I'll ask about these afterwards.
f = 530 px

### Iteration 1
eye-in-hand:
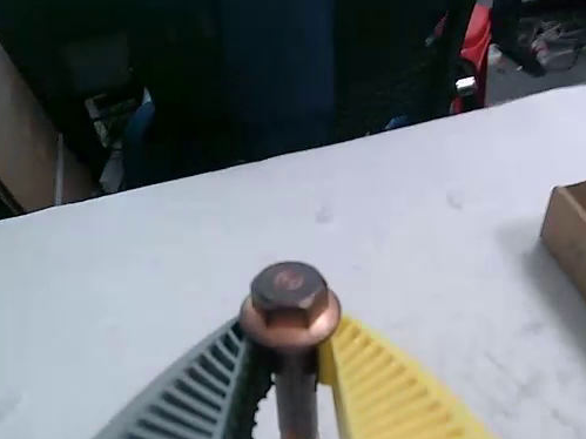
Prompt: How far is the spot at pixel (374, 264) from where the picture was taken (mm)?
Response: The distance from the camera to the spot at pixel (374, 264) is 402 millimeters.

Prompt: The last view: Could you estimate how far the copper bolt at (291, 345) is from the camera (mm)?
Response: The camera is separated from the copper bolt at (291, 345) by 111 millimeters.

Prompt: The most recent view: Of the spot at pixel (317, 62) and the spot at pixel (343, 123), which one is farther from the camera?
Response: Of the spot at pixel (343, 123) and the spot at pixel (317, 62), the one farther from the camera is the spot at pixel (343, 123).


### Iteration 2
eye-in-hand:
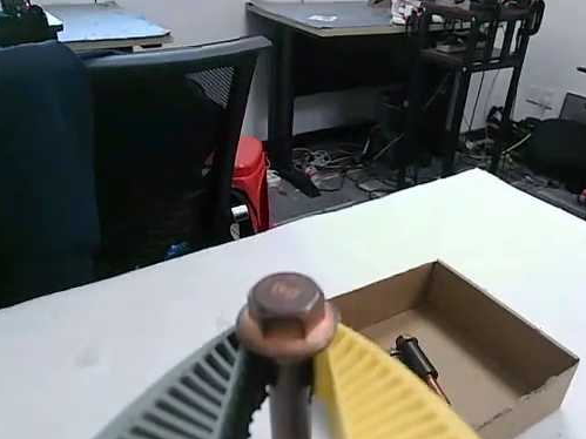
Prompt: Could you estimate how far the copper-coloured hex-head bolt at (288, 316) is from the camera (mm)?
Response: Seen from the camera, the copper-coloured hex-head bolt at (288, 316) lies at a depth of 108 millimeters.

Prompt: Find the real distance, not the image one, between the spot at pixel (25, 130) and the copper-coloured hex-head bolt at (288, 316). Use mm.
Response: Measured in 3D, the distance from the spot at pixel (25, 130) to the copper-coloured hex-head bolt at (288, 316) is 459 millimeters.

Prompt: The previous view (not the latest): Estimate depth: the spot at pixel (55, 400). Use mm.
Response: Measured from the camera, the spot at pixel (55, 400) is 348 millimeters away.

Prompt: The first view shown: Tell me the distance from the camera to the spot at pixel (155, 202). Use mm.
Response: The scene depth at the spot at pixel (155, 202) is 494 millimeters.


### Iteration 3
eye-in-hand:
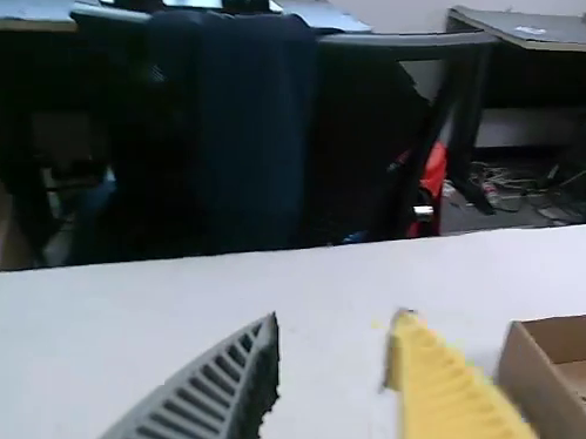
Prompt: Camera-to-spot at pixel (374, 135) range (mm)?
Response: From where the picture was taken, the spot at pixel (374, 135) is about 689 millimeters away.

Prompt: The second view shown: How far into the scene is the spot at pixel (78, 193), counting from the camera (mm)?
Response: The estimated depth of the spot at pixel (78, 193) from the camera is 531 millimeters.

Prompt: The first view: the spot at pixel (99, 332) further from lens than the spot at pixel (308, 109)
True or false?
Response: False.

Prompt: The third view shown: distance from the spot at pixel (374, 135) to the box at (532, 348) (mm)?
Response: The estimated distance from the box at (532, 348) to the spot at pixel (374, 135) is 396 millimeters.

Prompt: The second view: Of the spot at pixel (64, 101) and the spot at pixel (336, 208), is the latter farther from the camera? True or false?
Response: True.

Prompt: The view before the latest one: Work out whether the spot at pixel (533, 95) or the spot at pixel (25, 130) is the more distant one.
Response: Of the spot at pixel (533, 95) and the spot at pixel (25, 130), the one with the larger depth is the spot at pixel (533, 95).

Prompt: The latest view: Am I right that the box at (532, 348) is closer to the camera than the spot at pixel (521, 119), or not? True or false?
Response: True.

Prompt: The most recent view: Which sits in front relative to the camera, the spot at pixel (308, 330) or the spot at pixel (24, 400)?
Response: Out of the spot at pixel (308, 330) and the spot at pixel (24, 400), closest to the camera is the spot at pixel (24, 400).

